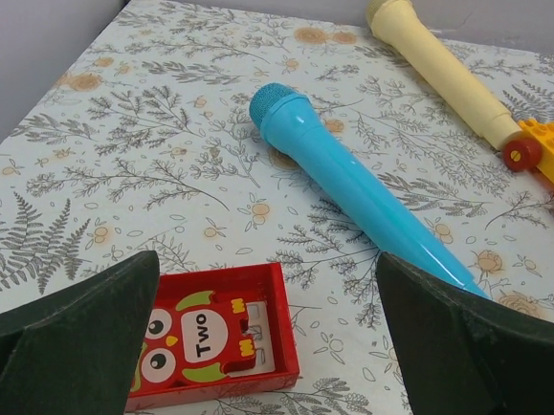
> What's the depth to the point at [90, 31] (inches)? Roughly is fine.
Roughly 18 in from the viewpoint.
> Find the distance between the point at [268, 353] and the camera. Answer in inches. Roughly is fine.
About 8 in.
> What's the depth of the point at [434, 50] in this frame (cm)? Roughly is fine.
Somewhere near 38 cm.
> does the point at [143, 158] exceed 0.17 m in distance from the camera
yes
